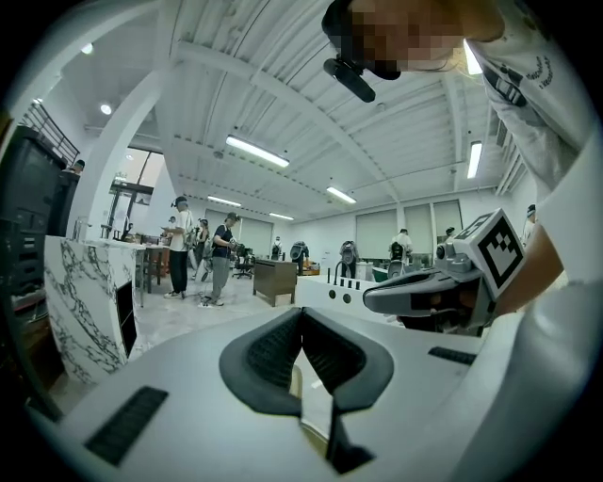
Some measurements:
Q: Going by depth from the camera, is the spot at pixel column 277, row 138 the nearer one relative to the spot at pixel column 379, row 199? Return a boolean.
A: true
Q: How far off is the spot at pixel column 308, row 124 from whoever took this picture? [feet]
A: 6.6 ft
Q: Which is at less depth: the spot at pixel column 359, row 306 or the spot at pixel column 411, row 211?
A: the spot at pixel column 359, row 306
Q: If I'm looking through this camera, how far away is the spot at pixel column 374, row 115? [feet]
A: 5.3 ft
Q: How much distance lies between the spot at pixel column 265, row 244 and the spot at pixel column 379, row 199, point to point? [feet]
A: 14.7 ft
